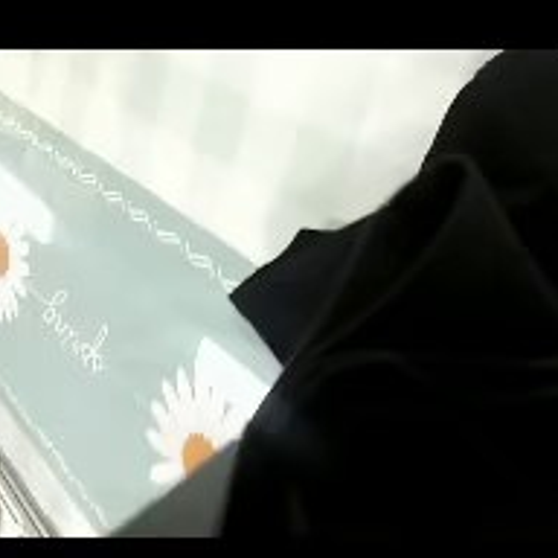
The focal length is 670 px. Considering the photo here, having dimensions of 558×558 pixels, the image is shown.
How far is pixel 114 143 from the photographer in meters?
0.467

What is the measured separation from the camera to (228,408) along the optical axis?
1.290ft

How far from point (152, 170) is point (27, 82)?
18.7 centimetres

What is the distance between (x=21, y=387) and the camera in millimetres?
607

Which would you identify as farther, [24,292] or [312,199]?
[24,292]

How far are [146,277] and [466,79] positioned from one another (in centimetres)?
25.1

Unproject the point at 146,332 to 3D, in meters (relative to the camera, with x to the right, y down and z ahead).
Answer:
(-0.091, 0.037, 0.453)

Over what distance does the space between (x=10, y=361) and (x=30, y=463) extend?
0.322ft

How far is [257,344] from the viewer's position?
1.217 feet

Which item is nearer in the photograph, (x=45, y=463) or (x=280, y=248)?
(x=280, y=248)

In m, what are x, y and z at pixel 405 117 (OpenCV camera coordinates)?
(0.054, -0.069, 0.295)

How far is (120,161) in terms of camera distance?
46.2 cm

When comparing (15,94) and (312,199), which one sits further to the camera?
(15,94)

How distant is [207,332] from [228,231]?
6.5cm

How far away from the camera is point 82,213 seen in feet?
1.650

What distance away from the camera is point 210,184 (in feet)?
1.294

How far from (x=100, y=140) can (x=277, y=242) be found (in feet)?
0.637

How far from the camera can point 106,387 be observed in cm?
49.9

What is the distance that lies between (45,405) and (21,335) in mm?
69

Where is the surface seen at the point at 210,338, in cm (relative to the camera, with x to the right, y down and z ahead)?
(-4.2, 3.6, 40.2)

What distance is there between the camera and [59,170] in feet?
1.717
